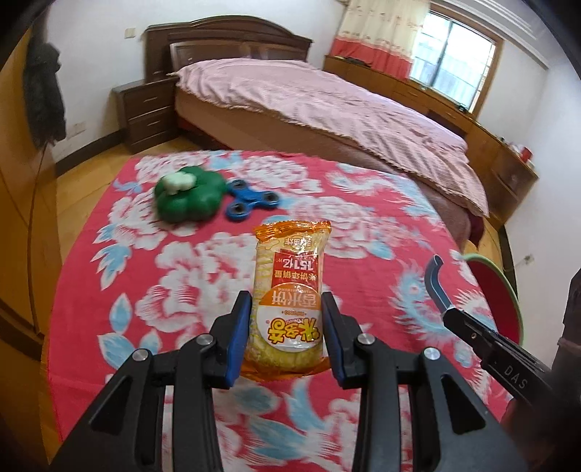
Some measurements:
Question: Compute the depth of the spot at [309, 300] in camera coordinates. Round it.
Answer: The camera is 11 cm from the spot at [309, 300].

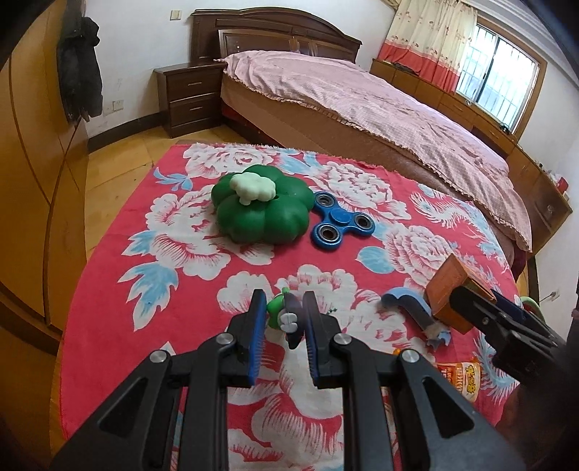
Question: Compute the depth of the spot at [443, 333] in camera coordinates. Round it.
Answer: The camera is 14 cm from the spot at [443, 333].

